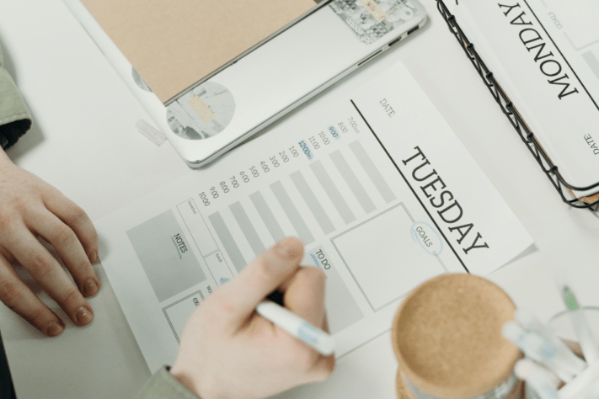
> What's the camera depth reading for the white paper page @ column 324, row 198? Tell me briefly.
0.533 metres or so.
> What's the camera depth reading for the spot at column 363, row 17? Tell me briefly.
0.586 metres or so.
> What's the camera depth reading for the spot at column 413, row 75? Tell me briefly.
0.571 metres or so.
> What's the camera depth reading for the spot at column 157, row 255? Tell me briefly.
0.532 metres or so.
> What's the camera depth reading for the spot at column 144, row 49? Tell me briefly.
0.596 metres or so.
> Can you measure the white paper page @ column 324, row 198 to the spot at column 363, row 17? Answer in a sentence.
That's roughly 0.165 metres.
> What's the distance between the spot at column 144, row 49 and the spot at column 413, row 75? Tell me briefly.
Around 0.236 metres.
